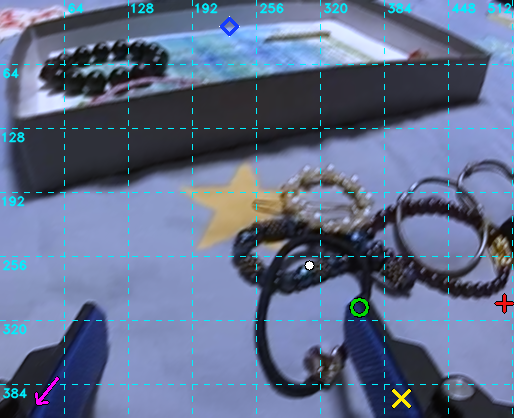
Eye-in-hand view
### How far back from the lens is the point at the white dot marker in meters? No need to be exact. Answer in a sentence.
The distance between the lens and the point at the white dot marker is 0.15 meters.

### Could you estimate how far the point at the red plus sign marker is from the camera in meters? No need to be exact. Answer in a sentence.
From where the picture was taken, the point at the red plus sign marker is about 0.15 meters away.

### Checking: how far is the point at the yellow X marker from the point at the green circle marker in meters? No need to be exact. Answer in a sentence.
The actual distance between the point at the yellow X marker and the point at the green circle marker is close to 0.04 meters.

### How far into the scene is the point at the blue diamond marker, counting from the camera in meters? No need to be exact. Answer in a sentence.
Judging by eye, the point at the blue diamond marker is 0.34 meters from the camera.

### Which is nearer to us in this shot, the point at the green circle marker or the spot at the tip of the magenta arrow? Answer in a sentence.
For the point at the green circle marker versus the spot at the tip of the magenta arrow, closer to the camera is the spot at the tip of the magenta arrow.

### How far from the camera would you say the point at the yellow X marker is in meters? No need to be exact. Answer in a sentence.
The camera's distance to the point at the yellow X marker comes out to 0.08 meters.

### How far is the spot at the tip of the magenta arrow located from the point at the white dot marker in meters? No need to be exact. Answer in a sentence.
The spot at the tip of the magenta arrow and the point at the white dot marker sit about 0.11 meters from each other.

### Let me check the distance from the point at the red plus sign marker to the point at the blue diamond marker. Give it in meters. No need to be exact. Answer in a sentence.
The real-world distance between the point at the red plus sign marker and the point at the blue diamond marker is approximately 0.31 meters.

